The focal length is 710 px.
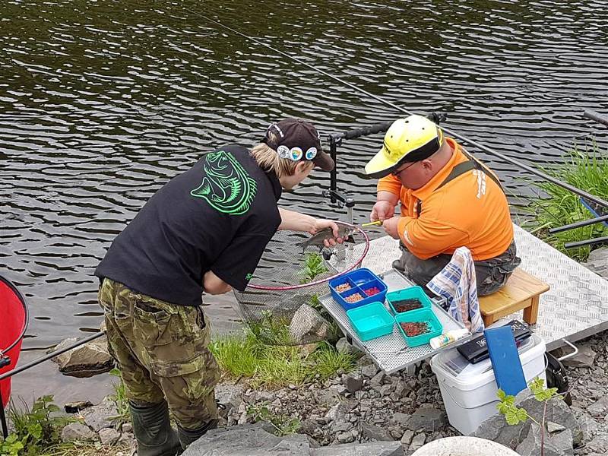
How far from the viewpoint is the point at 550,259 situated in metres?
5.32

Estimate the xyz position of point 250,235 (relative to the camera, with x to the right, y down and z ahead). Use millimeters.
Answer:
(-255, 38, 3379)

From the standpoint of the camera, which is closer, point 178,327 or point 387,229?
point 178,327

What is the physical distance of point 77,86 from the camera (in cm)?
1101

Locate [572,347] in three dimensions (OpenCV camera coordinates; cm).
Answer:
(172, 76, 454)

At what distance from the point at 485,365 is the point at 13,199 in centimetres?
644

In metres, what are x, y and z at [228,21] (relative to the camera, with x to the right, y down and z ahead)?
(-1.44, -3.92, 13.49)

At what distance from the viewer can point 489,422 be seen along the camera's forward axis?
3590mm

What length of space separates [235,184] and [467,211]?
1413 millimetres

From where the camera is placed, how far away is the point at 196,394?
377 cm

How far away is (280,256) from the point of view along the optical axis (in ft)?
16.3

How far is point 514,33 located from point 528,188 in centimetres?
562

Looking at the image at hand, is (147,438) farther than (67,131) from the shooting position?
No

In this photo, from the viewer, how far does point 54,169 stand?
8984mm

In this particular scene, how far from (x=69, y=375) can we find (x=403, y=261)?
3276mm

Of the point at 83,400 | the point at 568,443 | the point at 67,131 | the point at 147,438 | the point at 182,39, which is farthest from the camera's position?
the point at 182,39

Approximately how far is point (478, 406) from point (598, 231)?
3.03 metres

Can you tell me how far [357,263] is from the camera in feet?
14.6

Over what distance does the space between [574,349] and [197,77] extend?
8.21 metres

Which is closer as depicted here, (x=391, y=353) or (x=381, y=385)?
(x=391, y=353)

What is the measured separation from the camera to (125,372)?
3902mm

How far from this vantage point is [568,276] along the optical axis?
512 centimetres

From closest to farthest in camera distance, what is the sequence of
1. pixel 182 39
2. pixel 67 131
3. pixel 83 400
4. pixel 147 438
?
pixel 147 438, pixel 83 400, pixel 67 131, pixel 182 39
